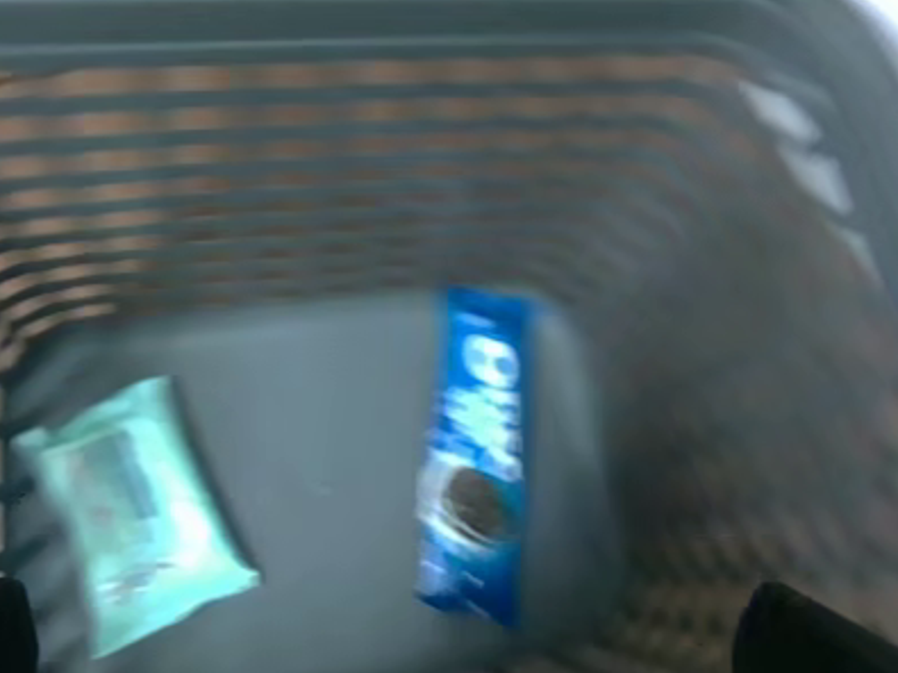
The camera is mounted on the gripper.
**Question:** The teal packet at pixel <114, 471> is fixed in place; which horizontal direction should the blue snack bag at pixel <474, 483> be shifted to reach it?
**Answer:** left

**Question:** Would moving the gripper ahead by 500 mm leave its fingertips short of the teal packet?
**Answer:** no

